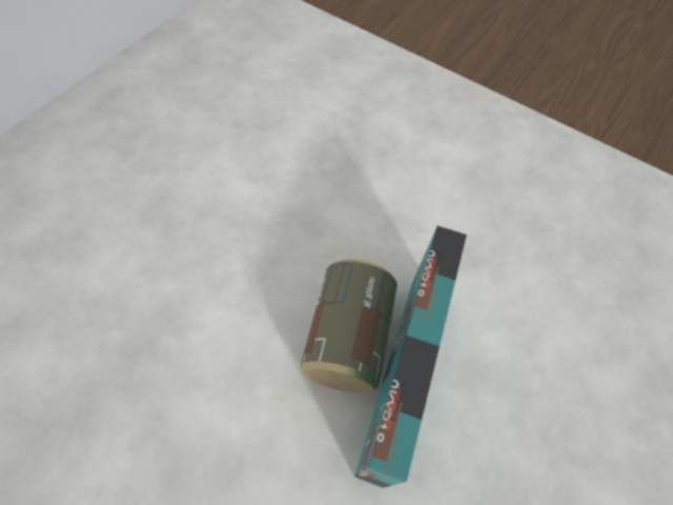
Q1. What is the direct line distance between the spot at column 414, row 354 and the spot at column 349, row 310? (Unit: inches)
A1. 3

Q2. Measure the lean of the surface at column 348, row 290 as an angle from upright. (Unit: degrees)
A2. 76

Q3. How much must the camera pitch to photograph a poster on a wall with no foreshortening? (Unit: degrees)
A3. 61

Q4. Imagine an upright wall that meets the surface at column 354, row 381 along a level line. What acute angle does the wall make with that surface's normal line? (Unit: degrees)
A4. 89

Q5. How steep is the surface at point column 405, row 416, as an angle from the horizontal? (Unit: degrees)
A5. 0

